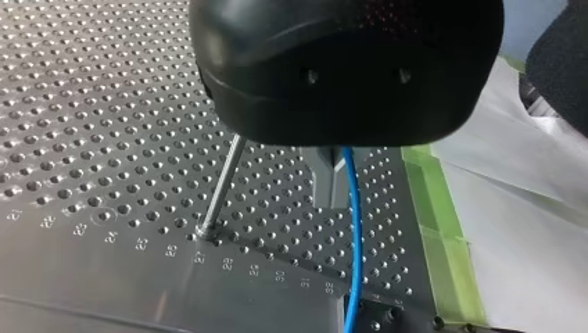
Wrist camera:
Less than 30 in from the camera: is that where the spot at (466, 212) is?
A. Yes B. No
A

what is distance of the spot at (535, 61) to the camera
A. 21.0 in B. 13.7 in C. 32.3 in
C

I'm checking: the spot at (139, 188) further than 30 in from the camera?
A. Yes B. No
B

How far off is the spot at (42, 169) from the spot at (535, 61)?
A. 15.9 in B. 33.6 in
B

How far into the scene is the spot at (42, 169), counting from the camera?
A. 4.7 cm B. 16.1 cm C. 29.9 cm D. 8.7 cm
C

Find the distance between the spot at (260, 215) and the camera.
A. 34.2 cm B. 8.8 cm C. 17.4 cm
A

